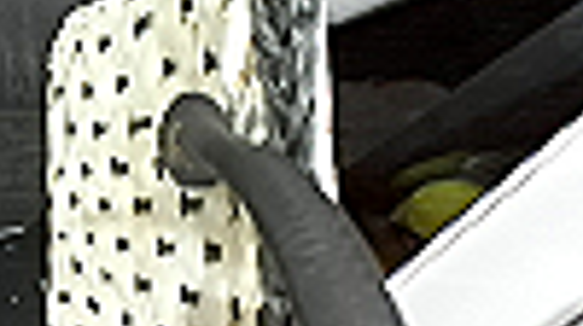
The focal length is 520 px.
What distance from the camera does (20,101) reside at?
0.731 meters

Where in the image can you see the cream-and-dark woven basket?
(125, 253)

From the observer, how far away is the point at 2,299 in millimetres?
453

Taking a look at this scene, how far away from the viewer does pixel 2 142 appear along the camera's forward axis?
709 mm

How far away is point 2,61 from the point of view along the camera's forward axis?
0.719 meters

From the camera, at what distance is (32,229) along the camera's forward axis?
0.485m

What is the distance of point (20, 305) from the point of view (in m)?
0.462

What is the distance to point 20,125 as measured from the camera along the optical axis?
72.8cm

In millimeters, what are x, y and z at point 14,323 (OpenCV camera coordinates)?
(-260, 151, 455)

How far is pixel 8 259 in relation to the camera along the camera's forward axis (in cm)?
46.4
